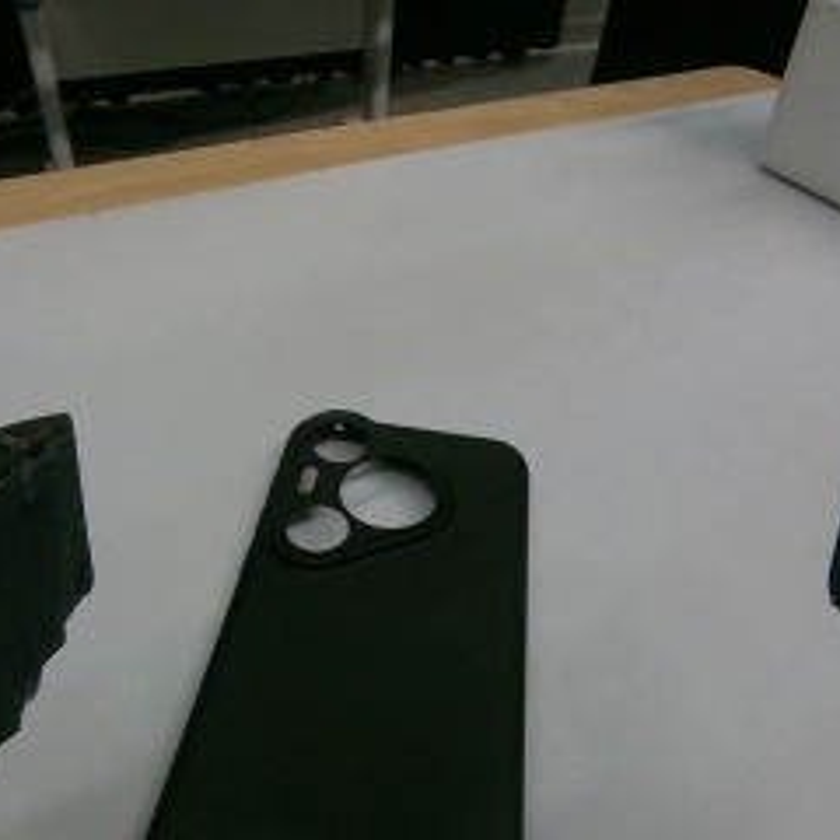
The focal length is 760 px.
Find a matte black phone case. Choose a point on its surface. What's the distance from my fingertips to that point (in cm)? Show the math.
Where the fingertips would meet: pixel (453, 471), depth ≈ 11.4 cm
Matte black phone case: pixel (383, 645), depth ≈ 19.0 cm
Ahead = object depth − fingertip depth = 19.0 − 11.4 = 7.6 cm
Right of the fingertips ≈ -1.1 cm
Down from the fingertips ≈ 4.8 cm
Distance = √(ahead² + right² + down²) = √(7.6² + (-1.1)² + 4.8²) = 9.1 cm
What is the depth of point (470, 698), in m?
0.181
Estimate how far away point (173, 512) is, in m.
0.230
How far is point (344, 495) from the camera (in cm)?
23.5
